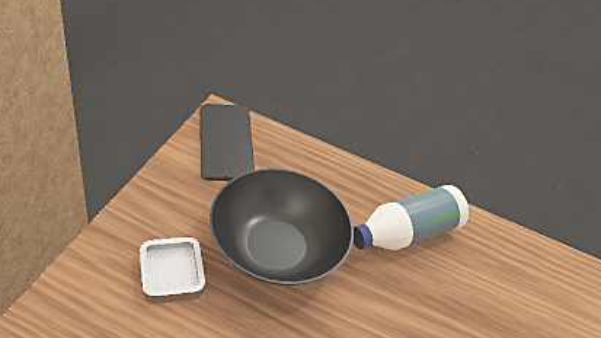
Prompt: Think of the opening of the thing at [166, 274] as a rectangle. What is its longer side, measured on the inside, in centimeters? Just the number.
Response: 6.3

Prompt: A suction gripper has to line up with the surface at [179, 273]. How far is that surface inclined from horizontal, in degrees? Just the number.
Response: 0

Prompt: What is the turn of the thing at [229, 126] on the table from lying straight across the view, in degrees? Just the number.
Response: 83

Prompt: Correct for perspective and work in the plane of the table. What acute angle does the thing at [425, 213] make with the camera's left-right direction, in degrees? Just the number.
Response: 28

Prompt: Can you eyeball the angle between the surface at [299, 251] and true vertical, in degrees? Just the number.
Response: 89

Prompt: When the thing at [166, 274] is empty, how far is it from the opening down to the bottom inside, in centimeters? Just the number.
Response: 1.0

